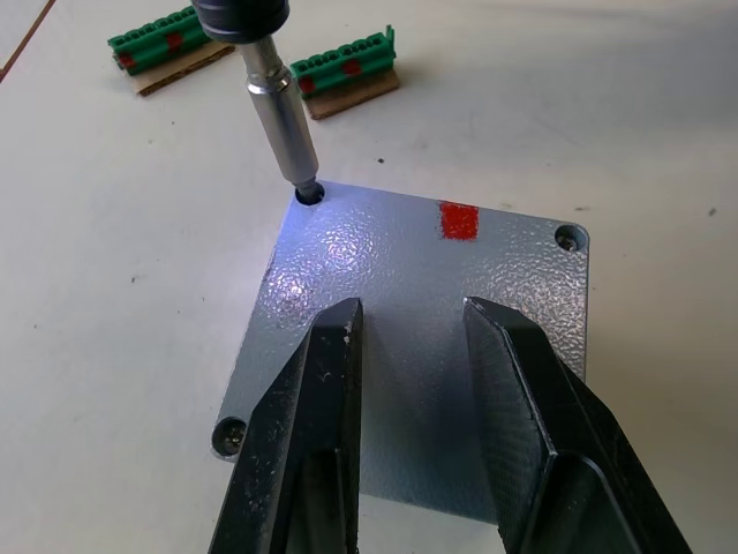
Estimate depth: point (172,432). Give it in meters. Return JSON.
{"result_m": 0.148}
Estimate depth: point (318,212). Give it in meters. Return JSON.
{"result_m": 0.116}
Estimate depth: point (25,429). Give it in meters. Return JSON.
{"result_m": 0.149}
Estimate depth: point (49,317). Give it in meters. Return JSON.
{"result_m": 0.164}
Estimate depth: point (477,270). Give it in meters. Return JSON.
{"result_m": 0.107}
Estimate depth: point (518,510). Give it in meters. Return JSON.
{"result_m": 0.067}
